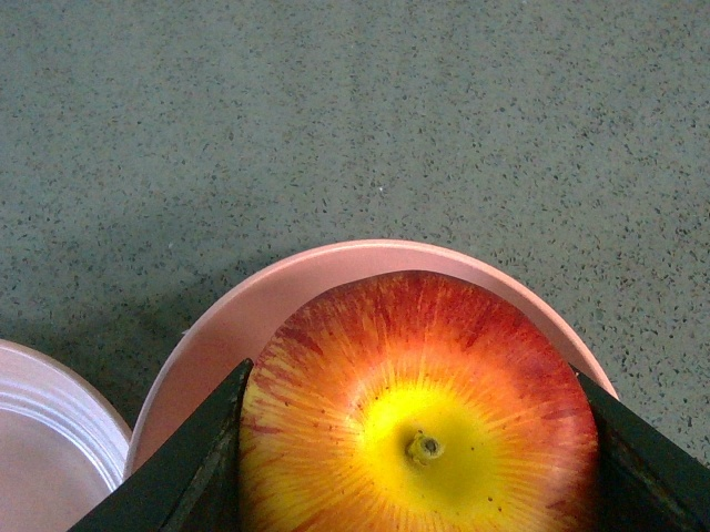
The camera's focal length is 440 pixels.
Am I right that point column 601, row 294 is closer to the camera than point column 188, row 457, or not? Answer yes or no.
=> No.
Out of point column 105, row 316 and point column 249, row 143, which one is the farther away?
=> point column 249, row 143
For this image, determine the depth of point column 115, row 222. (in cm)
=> 20.9
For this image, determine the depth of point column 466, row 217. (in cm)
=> 21.5
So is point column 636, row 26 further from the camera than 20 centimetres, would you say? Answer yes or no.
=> Yes.
